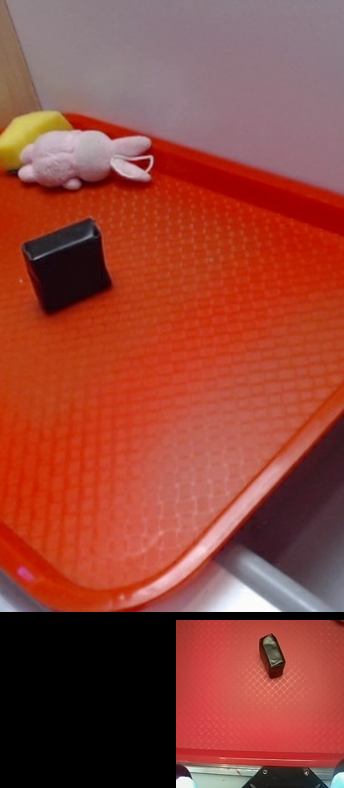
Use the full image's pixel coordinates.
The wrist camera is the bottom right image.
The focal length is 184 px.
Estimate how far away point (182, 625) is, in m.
0.28
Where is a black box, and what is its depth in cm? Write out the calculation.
Position in the image: (273, 655)
Endpoints: (264, 636), (280, 676)
Span in pixels = √((280 - 264)² + (676 - 636)²) = 43 px
Physical span ≈ 6.0 cm
Depth = focal length × physical span / span in pixels = 184 × 6.0 / 43 = 25.7 cm
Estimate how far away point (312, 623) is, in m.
0.28
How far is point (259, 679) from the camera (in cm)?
27.3
